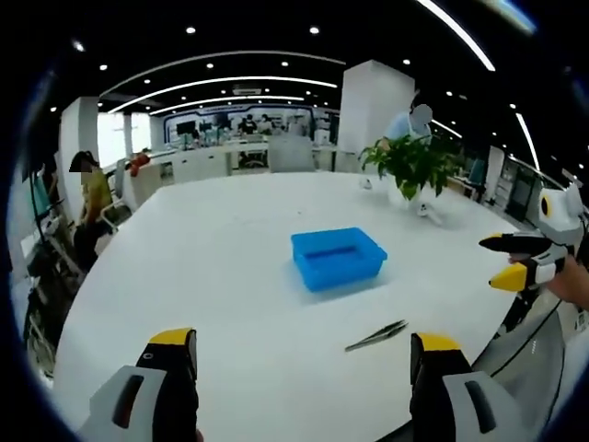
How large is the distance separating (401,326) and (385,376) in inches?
3.87

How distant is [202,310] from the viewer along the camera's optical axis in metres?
0.281

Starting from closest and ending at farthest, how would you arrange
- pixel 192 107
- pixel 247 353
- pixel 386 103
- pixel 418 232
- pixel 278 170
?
pixel 247 353 → pixel 418 232 → pixel 278 170 → pixel 386 103 → pixel 192 107

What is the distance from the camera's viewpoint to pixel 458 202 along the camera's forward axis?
101.0 cm

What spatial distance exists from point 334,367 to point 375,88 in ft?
11.201

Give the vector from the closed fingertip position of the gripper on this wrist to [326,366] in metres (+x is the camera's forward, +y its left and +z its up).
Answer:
(0.107, -0.025, -0.114)

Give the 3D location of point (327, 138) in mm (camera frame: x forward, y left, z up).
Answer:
(3233, -399, 1841)

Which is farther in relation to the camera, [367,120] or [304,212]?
[367,120]

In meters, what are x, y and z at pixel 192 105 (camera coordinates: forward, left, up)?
(3.874, 3.215, 3.797)

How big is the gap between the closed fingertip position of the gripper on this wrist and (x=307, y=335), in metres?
0.172

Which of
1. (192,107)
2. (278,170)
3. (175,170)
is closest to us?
(278,170)

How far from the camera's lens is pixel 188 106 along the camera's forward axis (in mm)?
3848

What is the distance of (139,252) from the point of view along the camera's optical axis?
0.383 meters

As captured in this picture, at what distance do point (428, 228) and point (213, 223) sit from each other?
2.373ft

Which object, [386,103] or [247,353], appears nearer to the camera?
[247,353]

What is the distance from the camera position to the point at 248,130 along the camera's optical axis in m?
4.591

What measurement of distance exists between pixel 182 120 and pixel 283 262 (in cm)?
610.4

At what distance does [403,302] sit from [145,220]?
32.34 inches

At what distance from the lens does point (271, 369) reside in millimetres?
213

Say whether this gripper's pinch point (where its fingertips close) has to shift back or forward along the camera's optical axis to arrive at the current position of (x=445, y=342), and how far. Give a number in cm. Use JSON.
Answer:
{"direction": "back", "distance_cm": 4.2}

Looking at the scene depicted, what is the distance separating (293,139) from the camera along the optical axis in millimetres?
1614

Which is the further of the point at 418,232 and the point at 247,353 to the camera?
the point at 418,232

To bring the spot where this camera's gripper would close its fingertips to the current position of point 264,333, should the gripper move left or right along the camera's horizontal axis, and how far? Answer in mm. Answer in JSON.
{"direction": "left", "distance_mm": 65}

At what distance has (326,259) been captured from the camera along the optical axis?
420mm

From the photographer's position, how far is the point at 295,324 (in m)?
0.281

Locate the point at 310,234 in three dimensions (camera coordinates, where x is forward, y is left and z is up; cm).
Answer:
(41.1, -1.1, 0.9)

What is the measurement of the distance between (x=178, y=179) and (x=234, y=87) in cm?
377.7
